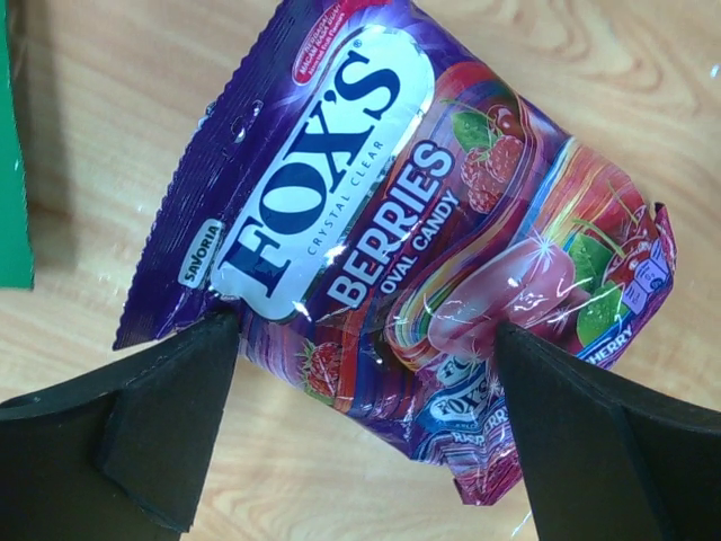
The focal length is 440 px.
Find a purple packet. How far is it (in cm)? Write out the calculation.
Pixel: (372, 197)
Opposite edges: (192, 142), (631, 338)
Apparent size = √((631 - 192)² + (338 - 142)²) = 481 px
True size ≈ 14.4 cm
Distance from the camera = focal length · true size / apparent size = 440 · 14.4 / 481 = 13.2 cm
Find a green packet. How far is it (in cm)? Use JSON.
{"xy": [16, 262], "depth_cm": 13.7}
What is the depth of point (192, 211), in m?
0.120
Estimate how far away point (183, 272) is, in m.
0.124
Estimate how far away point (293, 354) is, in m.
0.132
